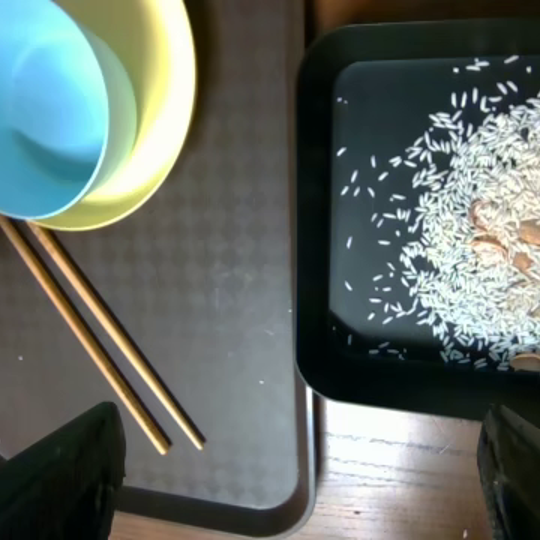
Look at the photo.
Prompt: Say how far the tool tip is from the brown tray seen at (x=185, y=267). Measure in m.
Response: 0.229 m

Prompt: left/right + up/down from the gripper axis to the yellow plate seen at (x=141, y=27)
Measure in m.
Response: left: 0.089 m, then up: 0.081 m

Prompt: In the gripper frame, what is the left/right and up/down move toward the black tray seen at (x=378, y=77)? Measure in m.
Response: right: 0.042 m, then up: 0.056 m

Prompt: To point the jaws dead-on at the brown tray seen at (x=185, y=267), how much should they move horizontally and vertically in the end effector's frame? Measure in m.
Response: left: 0.072 m, then down: 0.057 m

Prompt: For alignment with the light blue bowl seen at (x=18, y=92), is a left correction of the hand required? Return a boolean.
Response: true

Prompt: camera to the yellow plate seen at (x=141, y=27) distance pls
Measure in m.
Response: 0.274 m

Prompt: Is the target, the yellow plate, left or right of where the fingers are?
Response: left

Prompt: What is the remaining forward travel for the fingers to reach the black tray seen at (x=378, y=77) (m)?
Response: 0.199 m

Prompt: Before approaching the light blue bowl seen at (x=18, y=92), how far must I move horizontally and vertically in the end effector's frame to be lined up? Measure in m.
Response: left: 0.177 m, then up: 0.045 m

